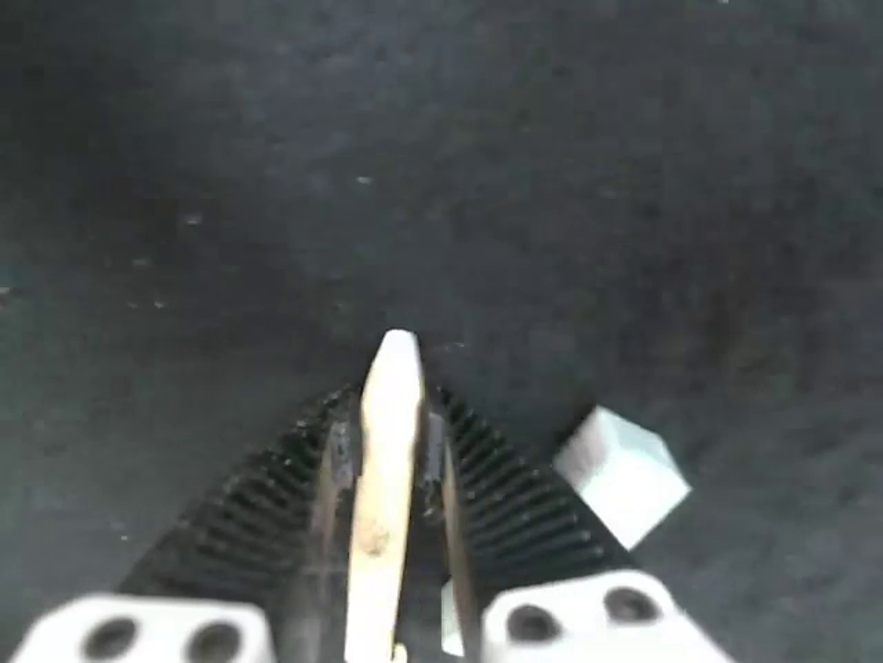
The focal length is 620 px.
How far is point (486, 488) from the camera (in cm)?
10.2
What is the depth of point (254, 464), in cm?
10.5
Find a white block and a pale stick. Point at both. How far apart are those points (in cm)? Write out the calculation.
White block: pixel (622, 473), depth ≈ 11.2 cm
Pale stick: pixel (388, 441), depth ≈ 12.1 cm
Offset across the image ≈ 4.3 cm
Depth offset = 12.1 - 11.2 = 0.9 cm
Total distance = √(offset across the image² + depth offset²) = √(4.3² + 0.9²) = 4.4 cm
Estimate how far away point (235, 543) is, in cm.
9.0
